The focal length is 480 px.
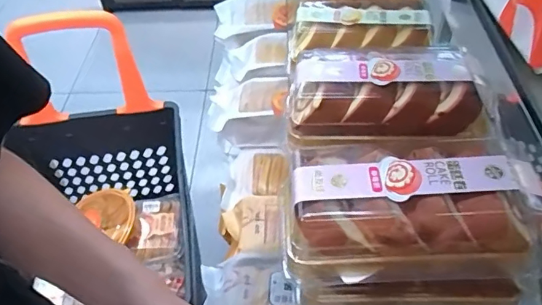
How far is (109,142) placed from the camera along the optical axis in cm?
108.5

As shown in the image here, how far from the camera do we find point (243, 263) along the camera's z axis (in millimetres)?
715

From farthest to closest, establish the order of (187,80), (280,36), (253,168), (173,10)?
(173,10) → (187,80) → (280,36) → (253,168)

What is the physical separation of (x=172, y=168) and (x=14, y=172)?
0.802 meters

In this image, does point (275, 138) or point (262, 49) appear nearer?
point (275, 138)

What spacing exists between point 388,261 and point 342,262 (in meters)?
0.038

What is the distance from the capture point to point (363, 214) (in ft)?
1.226

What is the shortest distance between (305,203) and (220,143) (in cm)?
150.2

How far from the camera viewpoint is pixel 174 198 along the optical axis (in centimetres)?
120.1

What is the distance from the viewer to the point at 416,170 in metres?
0.391

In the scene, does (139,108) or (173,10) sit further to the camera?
(173,10)

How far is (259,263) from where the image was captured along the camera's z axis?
71.1 cm

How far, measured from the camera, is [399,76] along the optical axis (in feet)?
1.538

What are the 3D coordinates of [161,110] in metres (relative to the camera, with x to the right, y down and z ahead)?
(-0.240, -0.092, 1.055)

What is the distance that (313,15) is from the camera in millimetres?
680

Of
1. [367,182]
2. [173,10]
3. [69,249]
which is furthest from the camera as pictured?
[173,10]

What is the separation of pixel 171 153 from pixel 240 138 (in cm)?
33.6

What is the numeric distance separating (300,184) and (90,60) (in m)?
1.817

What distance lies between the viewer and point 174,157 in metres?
1.150

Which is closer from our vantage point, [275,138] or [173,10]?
[275,138]

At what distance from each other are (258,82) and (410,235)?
553 mm

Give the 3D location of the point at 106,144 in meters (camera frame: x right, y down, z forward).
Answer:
(-0.371, -0.017, 1.086)

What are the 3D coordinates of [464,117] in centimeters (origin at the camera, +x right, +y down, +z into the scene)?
(18.4, -3.4, 45.9)
